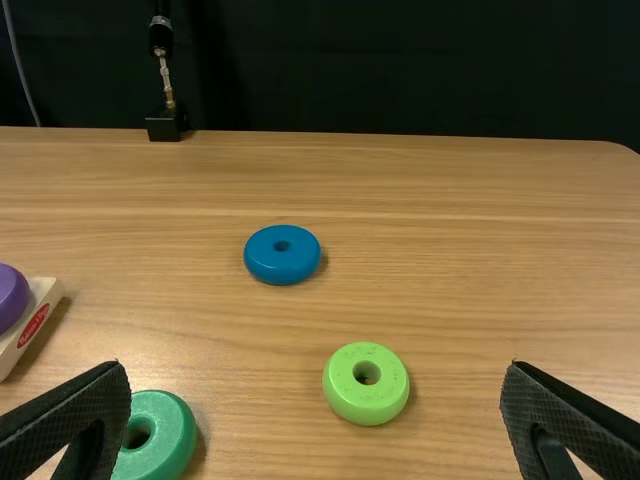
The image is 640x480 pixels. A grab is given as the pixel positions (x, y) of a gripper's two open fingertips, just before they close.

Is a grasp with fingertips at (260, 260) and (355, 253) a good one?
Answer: No

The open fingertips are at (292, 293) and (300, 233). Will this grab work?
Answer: Yes

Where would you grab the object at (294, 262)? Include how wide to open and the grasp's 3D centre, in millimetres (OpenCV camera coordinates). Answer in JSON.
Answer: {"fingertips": [[233, 261], [330, 257]], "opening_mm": 87, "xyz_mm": [-28, 16, 349]}

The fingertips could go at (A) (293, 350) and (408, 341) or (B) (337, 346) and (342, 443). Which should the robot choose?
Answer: B

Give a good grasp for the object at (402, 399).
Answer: [[307, 377], [423, 404]]

